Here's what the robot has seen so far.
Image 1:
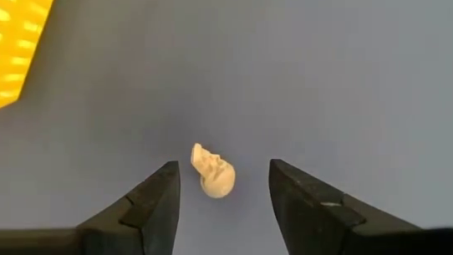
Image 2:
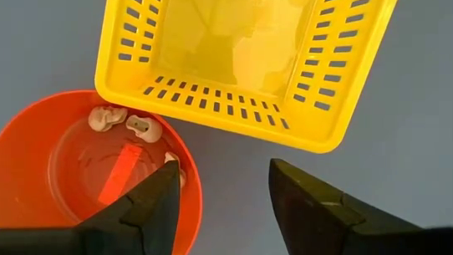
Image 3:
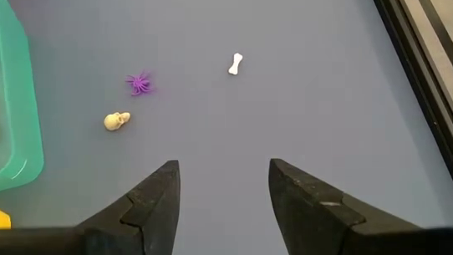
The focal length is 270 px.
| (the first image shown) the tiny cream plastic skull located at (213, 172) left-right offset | left: 0.3 cm |
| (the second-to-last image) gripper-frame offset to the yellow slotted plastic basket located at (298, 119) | right: 4.4 cm, up: 1.1 cm and forward: 4.3 cm |
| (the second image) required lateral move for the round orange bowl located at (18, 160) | left |
